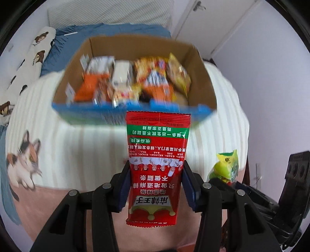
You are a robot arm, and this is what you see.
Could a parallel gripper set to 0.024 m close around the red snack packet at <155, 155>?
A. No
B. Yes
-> A
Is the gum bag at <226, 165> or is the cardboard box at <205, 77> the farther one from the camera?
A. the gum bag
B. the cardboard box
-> B
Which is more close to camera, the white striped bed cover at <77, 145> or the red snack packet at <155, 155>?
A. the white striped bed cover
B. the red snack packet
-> B
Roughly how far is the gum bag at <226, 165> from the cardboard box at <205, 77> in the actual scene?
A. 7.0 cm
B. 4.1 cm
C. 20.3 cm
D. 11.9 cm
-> C
